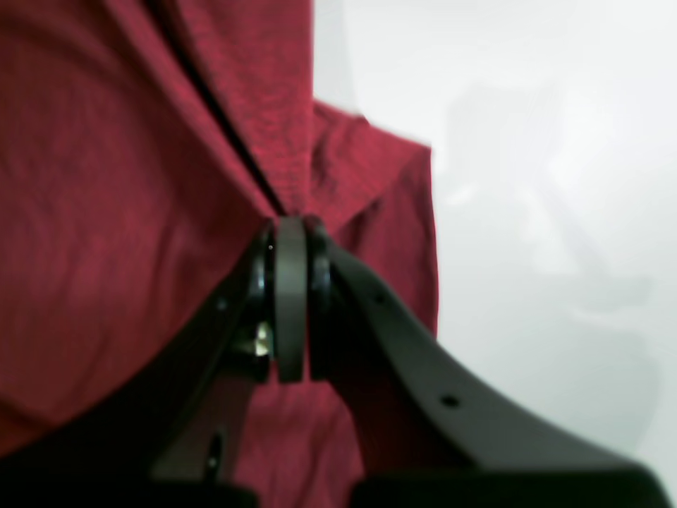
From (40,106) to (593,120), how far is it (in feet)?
0.883

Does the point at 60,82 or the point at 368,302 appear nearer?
the point at 368,302

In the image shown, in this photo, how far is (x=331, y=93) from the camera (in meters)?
0.190

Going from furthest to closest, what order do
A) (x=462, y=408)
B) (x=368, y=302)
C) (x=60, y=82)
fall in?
(x=60, y=82)
(x=368, y=302)
(x=462, y=408)

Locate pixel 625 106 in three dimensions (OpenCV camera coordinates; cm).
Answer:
(12.8, -6.6, 18.7)

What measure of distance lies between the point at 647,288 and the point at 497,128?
0.101m

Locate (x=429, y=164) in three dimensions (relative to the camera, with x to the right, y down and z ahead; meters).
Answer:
(0.042, -0.043, 0.189)

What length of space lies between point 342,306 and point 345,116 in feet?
0.416

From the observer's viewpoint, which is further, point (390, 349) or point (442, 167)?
point (442, 167)

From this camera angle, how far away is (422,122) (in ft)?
0.623

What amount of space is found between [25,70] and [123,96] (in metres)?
0.053

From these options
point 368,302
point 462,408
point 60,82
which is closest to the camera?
point 462,408

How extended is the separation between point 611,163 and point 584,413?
12.0cm

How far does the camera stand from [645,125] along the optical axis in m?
0.187

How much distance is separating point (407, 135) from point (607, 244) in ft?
0.346

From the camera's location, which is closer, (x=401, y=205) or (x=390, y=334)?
(x=390, y=334)

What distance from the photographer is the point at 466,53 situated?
0.187m

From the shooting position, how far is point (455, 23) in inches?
7.33

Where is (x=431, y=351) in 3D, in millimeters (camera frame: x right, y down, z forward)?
(16, 17, 70)

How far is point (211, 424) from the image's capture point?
64mm

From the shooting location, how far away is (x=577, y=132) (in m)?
0.188

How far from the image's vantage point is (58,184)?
7.34 inches

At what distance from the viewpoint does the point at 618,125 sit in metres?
0.188
